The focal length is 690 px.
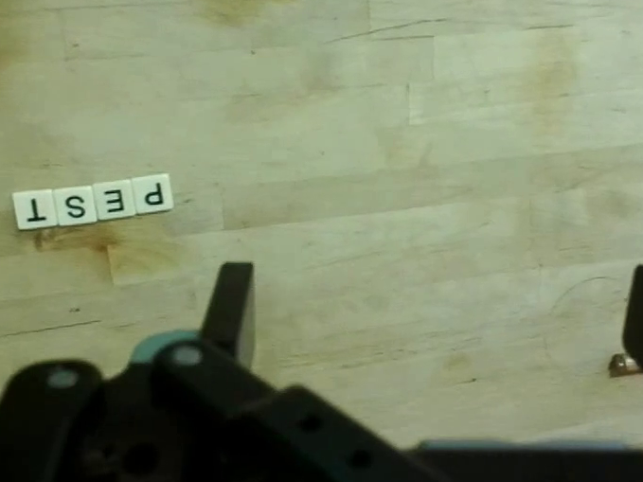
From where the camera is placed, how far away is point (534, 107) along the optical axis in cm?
39.0

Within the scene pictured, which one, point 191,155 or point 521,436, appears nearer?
point 191,155

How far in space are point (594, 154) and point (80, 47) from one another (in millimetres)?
289

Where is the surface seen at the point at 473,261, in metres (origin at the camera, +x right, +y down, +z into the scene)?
(0.089, 0.012, 0.411)

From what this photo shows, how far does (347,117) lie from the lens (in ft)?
1.20

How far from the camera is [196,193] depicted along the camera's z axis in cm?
35.8

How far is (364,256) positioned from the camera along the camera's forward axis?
1.286 ft

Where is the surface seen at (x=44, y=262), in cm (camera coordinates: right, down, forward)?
(-14.1, 1.1, 35.0)

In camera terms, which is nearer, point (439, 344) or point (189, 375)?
point (189, 375)

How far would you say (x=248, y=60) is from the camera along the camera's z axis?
1.127ft

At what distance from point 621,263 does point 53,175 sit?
336 mm

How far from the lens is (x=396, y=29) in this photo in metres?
0.36

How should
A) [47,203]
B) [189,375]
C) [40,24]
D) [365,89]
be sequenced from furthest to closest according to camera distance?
1. [365,89]
2. [47,203]
3. [40,24]
4. [189,375]

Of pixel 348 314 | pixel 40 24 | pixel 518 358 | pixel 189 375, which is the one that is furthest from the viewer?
pixel 518 358

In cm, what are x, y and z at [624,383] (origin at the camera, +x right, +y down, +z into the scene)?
(20.0, 9.4, 46.7)

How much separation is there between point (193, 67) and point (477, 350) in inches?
9.40

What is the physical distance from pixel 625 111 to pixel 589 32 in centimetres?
5.3

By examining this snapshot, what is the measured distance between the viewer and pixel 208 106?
13.60 inches

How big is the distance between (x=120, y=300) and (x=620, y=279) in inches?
11.91

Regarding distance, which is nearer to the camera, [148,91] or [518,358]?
[148,91]

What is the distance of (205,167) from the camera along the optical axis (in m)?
0.35

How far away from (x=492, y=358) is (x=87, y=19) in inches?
11.85

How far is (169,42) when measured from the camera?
13.06 inches
